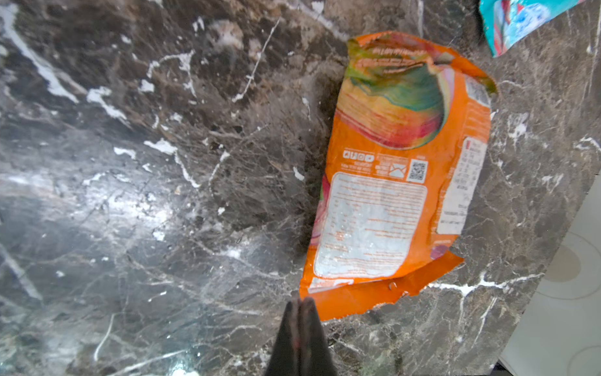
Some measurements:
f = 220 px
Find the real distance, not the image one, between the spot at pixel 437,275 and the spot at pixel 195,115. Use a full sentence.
Measured point to point, the spot at pixel 437,275 and the spot at pixel 195,115 are 18.3 centimeters apart.
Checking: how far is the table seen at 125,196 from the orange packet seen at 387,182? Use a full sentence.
Measured point to point, the table seen at 125,196 and the orange packet seen at 387,182 are 13.4 centimeters apart.
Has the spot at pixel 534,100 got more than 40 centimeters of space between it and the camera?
no
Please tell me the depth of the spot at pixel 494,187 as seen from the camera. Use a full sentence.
Relative to the camera, the spot at pixel 494,187 sits at a depth of 21.3 centimeters.
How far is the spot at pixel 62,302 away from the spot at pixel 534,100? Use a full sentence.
Measured in 3D, the distance from the spot at pixel 62,302 to the spot at pixel 534,100 is 37.5 centimeters.
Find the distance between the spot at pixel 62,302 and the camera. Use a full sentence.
The distance between the lens and the spot at pixel 62,302 is 10.8 centimeters.
